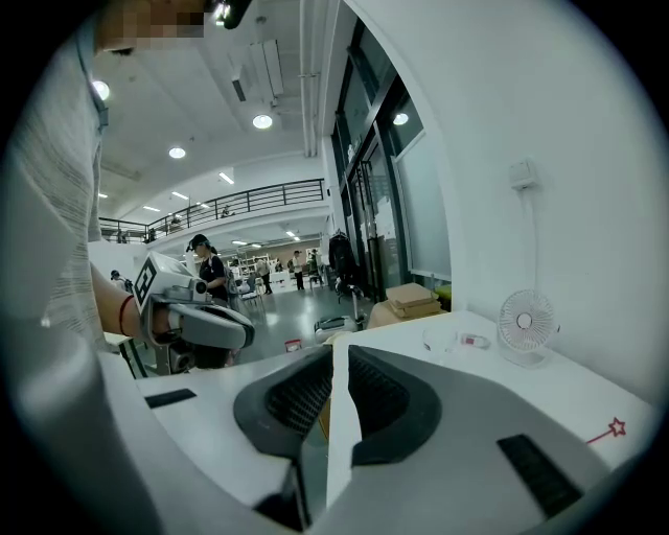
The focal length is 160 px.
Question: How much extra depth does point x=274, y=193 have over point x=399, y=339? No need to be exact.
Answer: Point x=274, y=193 is 13 feet farther back.

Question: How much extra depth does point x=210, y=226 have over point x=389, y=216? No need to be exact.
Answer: Point x=210, y=226 is 8 feet farther back.

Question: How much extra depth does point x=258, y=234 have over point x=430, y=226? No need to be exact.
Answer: Point x=258, y=234 is 12 feet farther back.

